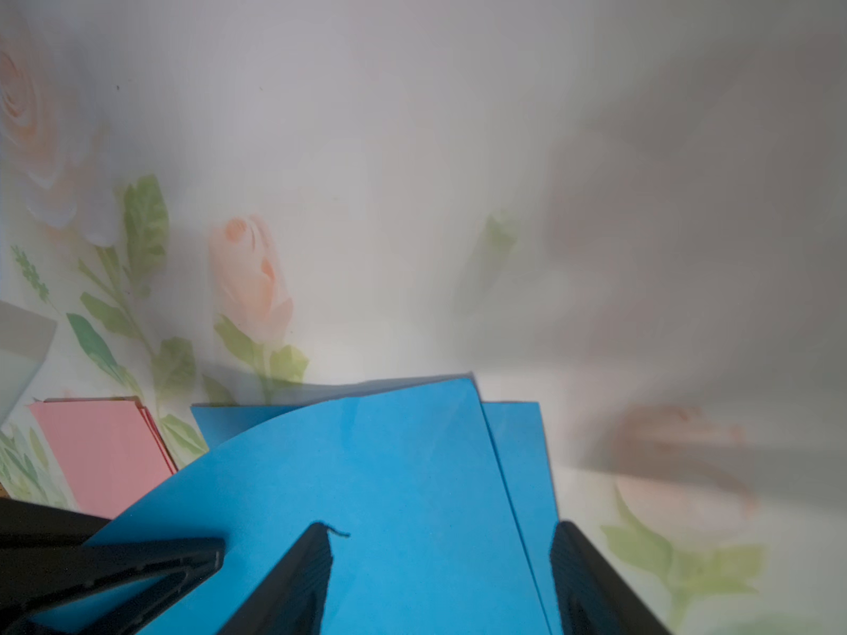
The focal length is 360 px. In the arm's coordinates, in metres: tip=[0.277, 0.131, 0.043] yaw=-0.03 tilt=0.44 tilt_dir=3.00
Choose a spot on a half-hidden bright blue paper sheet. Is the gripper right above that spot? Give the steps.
Half-hidden bright blue paper sheet: pixel (384, 466)
Spot straight below the gripper: (485, 452)
Offset right in the image ≈ -0.041 m
Offset up in the image ≈ -0.021 m
Image right, in the arm's axes = (cos(yaw), sin(yaw)) = (cos(-0.03), sin(-0.03)) = (1.000, -0.030)
Image up, in the arm's axes = (-sin(yaw), cos(yaw)) = (0.030, 1.000)
Move = offset right * image right + offset up * image up = -0.041 * (1.000, -0.030) + (-0.021) * (0.030, 1.000) = (-0.042, -0.020) m
Target = tip + move = (0.277, 0.131) + (-0.042, -0.020) = (0.235, 0.111) m
Length of the move = sqrt((-0.042)^2 + (-0.020)^2) = 0.047 m
Lined up (within 0.02 m)? 0.047 >= 0.02, so no
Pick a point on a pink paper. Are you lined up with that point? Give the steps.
Pink paper: pixel (109, 453)
Spot straight below the gripper: (485, 452)
Offset right in the image ≈ -0.284 m
Offset up in the image ≈ -0.101 m
Image right, in the arm's axes = (cos(yaw), sin(yaw)) = (cos(-0.03), sin(-0.03)) = (1.000, -0.030)
Image up, in the arm's axes = (-sin(yaw), cos(yaw)) = (0.030, 1.000)
Move = offset right * image right + offset up * image up = -0.284 * (1.000, -0.030) + (-0.101) * (0.030, 1.000) = (-0.287, -0.092) m
Target = tip + move = (0.277, 0.131) + (-0.287, -0.092) = (-0.010, 0.039) m
Length of the move = sqrt((-0.287)^2 + (-0.092)^2) = 0.301 m
Lined up (within 0.02 m)? 0.301 >= 0.02, so no
